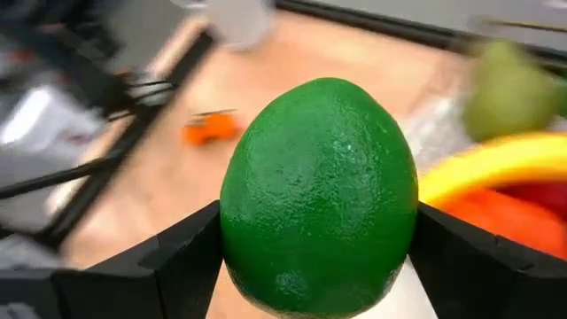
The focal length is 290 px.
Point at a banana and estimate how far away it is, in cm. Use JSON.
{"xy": [523, 158], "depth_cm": 20.9}
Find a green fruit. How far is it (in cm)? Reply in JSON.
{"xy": [320, 190], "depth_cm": 7.7}
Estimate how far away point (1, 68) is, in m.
1.96
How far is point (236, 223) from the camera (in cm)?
8.5
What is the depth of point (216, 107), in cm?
58.5
